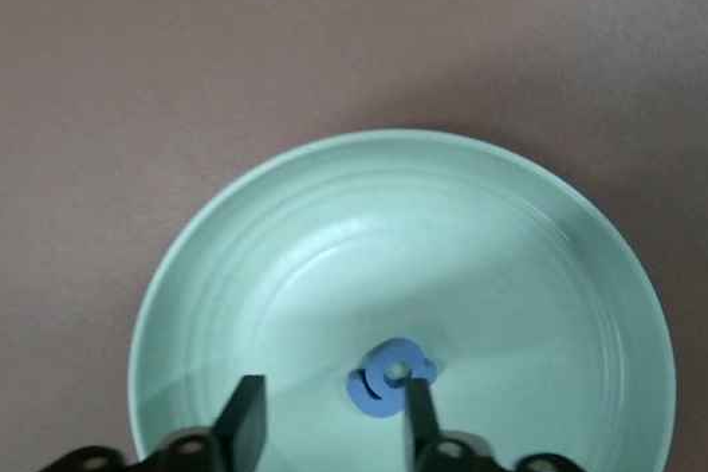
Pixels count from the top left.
aligned with the green plate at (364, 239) within 3.4 cm? Reply YES or NO.
=> NO.
Looking down the gripper's axis, how far ahead of the tips is the green plate in cm? Just the number.
=> 4.6
